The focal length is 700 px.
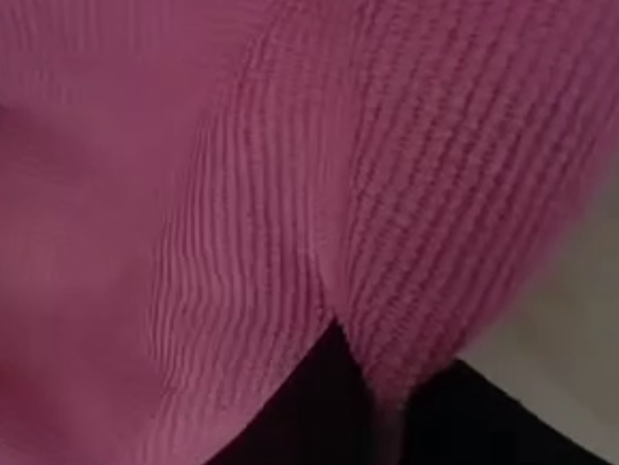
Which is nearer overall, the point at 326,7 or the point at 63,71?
the point at 326,7

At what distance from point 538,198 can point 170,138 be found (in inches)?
2.57

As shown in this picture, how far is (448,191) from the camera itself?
100 mm

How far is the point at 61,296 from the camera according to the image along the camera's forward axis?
0.143 m

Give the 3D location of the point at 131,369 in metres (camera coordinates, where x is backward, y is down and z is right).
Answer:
(-0.141, 0.028, -0.036)

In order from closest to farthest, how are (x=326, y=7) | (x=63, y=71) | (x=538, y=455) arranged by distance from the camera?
1. (x=538, y=455)
2. (x=326, y=7)
3. (x=63, y=71)

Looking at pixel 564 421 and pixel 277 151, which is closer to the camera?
pixel 277 151

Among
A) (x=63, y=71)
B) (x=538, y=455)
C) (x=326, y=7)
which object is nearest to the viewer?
(x=538, y=455)

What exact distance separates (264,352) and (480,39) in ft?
0.216

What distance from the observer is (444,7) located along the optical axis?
9.8cm

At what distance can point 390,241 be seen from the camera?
0.101 m

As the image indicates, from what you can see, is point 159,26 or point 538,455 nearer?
point 538,455

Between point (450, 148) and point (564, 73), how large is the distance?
0.76 inches

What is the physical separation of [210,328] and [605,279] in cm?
7.4

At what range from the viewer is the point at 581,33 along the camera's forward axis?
9.8 cm

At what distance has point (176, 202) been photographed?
0.128 meters

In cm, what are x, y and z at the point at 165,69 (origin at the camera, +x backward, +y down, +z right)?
(-12.4, -2.9, -2.5)

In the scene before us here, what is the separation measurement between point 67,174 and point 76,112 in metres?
0.013

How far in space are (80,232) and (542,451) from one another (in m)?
0.102

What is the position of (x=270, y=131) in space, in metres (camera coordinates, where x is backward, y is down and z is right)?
(-0.117, -0.017, -0.006)

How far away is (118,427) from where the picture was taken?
0.146m

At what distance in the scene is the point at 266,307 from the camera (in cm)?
12.4

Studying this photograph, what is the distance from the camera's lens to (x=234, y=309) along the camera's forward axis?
0.417 ft
